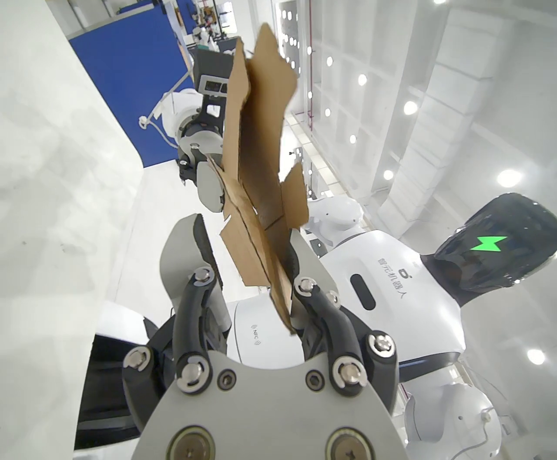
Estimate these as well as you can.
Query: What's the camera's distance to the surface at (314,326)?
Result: approx. 0.078 m
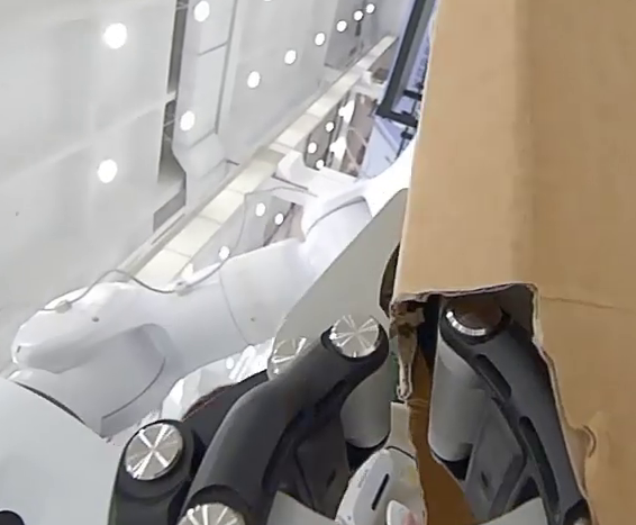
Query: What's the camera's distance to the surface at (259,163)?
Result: approx. 5.672 m
